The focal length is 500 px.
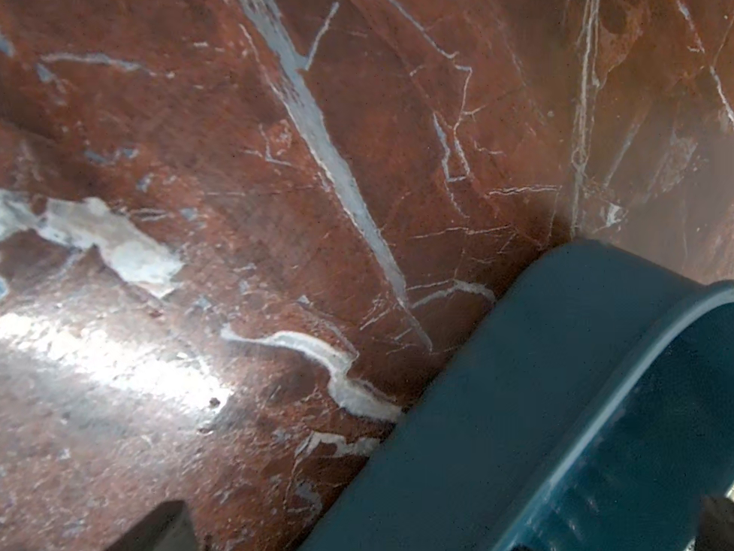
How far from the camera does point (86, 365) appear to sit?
0.137 m

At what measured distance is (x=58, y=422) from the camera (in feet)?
0.461

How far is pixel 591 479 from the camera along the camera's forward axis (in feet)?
0.873

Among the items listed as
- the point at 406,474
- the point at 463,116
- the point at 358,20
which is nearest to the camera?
the point at 358,20

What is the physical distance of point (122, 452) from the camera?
0.152 meters

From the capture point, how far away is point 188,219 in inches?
5.16

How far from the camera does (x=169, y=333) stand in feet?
0.468

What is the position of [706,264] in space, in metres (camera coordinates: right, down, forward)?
(0.194, -0.006, 0.262)

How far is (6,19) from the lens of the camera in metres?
0.101

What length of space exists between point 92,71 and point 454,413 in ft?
0.436

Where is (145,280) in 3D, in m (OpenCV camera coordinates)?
(-0.052, 0.001, 0.134)

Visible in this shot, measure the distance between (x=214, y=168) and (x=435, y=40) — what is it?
67 mm

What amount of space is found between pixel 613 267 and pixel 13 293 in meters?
0.162

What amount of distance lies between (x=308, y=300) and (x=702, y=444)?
0.703 feet

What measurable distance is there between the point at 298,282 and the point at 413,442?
0.222 feet

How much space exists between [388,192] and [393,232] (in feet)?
0.043

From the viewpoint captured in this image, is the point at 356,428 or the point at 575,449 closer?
the point at 575,449

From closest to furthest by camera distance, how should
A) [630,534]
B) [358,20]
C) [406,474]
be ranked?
1. [358,20]
2. [406,474]
3. [630,534]

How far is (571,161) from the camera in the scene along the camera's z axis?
0.180m

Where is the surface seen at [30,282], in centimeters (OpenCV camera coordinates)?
(-7.2, 0.1, 12.3)

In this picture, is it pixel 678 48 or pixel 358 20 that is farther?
pixel 678 48

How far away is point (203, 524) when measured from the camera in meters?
0.177

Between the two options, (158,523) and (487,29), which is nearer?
(158,523)
